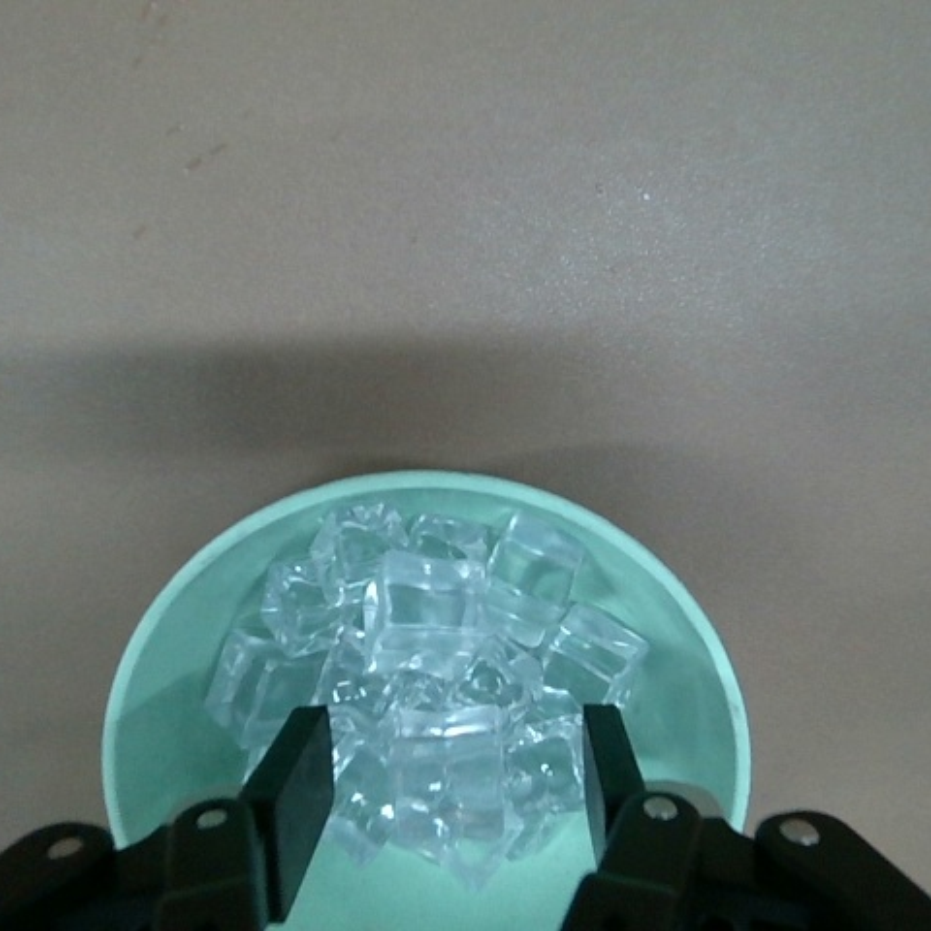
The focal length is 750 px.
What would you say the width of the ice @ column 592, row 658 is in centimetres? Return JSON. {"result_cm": 2.2}
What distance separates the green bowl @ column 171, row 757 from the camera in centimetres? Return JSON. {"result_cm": 17.2}
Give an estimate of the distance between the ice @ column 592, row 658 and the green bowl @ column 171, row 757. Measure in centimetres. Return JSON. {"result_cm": 10.1}
